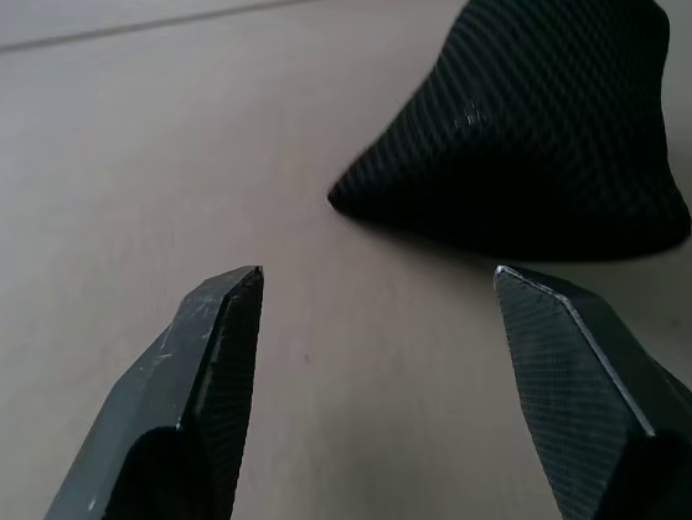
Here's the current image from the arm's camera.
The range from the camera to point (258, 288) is 9 centimeters.
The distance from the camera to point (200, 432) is 6 centimeters.
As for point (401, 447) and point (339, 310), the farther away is point (339, 310).
